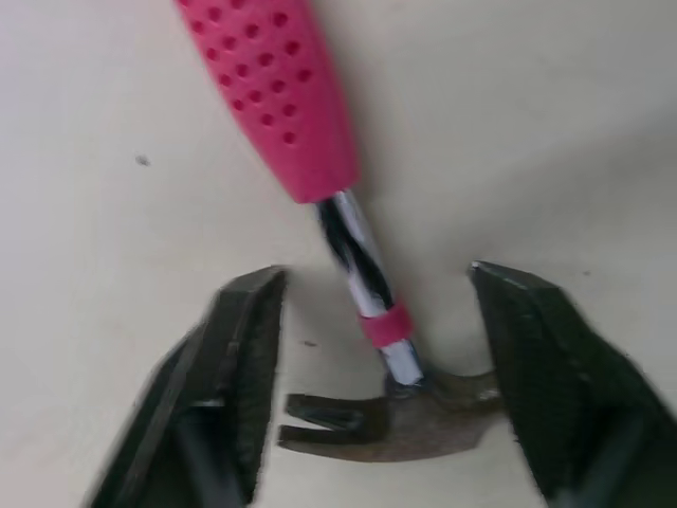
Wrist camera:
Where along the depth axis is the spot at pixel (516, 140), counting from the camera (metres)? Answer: About 0.087 m.
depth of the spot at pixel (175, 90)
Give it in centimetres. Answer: About 8.0 cm.
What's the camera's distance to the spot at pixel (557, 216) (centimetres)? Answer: About 9.3 cm.
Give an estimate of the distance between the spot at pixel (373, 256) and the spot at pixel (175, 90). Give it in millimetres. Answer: About 54 mm.
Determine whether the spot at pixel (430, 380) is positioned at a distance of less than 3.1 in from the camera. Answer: No.
